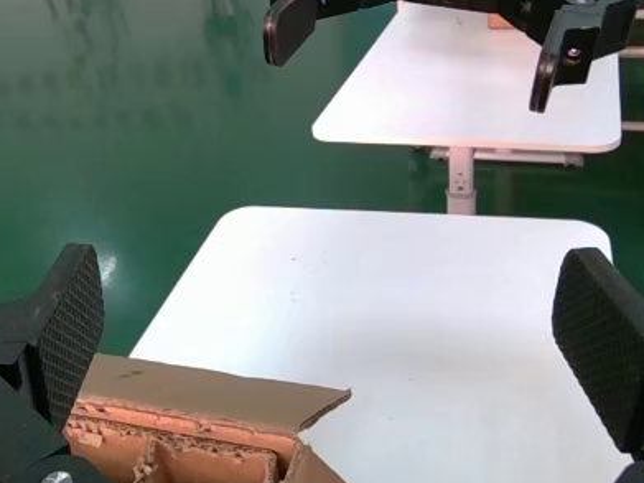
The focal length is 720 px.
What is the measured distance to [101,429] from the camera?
45.8 centimetres

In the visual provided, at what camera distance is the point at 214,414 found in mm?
435

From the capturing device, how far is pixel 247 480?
0.435m

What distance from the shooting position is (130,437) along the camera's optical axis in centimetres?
45.2

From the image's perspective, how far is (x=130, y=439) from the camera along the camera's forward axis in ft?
1.484

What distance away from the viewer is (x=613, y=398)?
0.135 m

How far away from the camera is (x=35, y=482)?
86 millimetres

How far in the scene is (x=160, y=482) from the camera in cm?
44.0

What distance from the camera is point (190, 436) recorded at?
0.439m

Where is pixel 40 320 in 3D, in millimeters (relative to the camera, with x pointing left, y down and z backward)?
(50, 14, -124)
